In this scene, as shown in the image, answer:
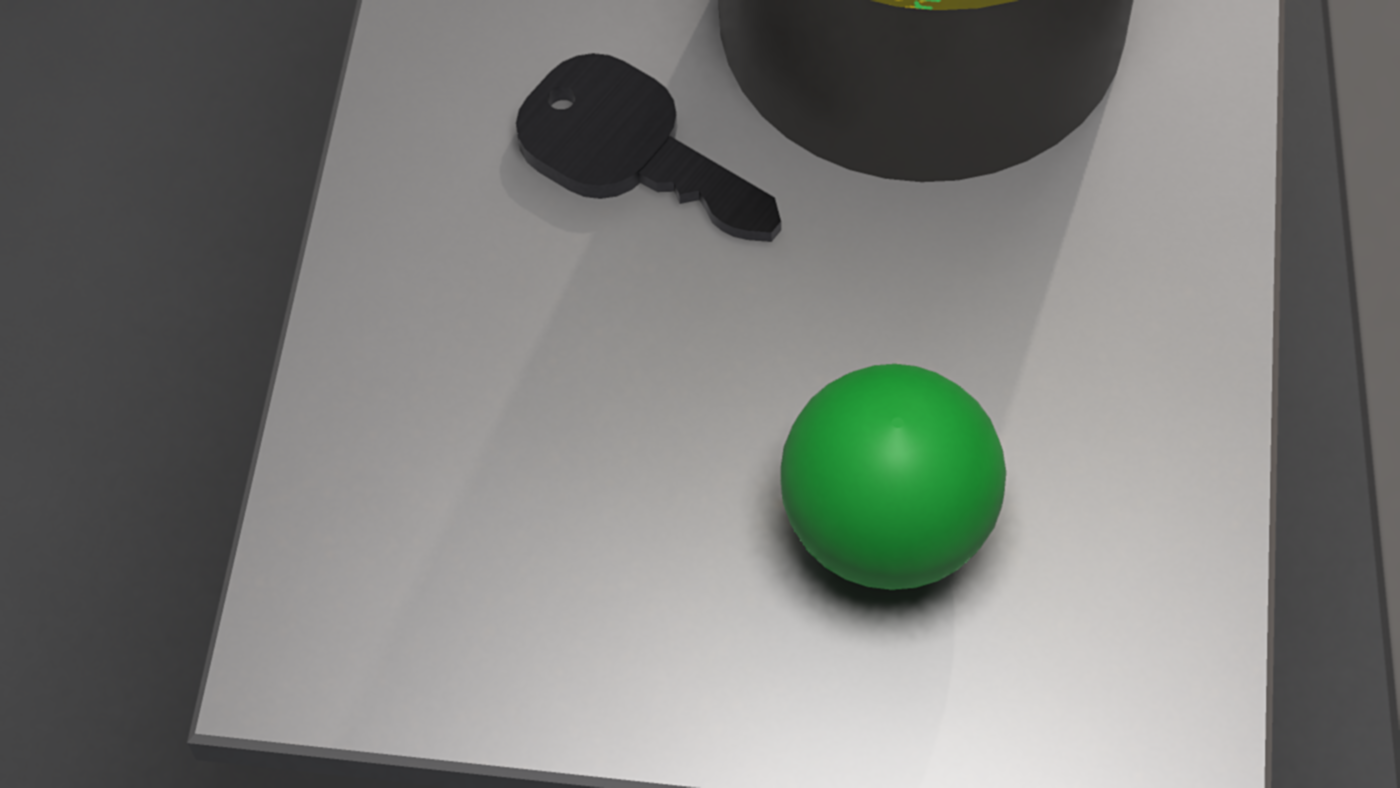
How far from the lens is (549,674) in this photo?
1.107 feet

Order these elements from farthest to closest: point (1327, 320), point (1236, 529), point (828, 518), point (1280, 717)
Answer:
point (1327, 320) > point (1280, 717) > point (1236, 529) > point (828, 518)

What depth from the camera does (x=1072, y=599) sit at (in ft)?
1.12

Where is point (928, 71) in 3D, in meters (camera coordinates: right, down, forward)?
(0.030, -0.043, 0.350)

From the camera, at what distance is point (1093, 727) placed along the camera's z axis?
33.2 cm

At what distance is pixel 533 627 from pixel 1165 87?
12.2 centimetres

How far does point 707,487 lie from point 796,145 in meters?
0.06

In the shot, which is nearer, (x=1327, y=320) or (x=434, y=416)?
(x=434, y=416)

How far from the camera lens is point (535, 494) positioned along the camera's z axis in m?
0.35

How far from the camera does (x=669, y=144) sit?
37.3cm

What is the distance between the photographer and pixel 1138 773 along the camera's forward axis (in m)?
0.33

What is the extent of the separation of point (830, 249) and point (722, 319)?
0.062 ft

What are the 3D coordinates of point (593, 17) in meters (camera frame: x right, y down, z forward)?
(-0.016, -0.056, 0.388)

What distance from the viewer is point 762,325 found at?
362 mm

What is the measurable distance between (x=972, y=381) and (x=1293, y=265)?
0.628ft

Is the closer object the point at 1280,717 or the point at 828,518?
the point at 828,518

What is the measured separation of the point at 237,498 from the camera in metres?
0.51
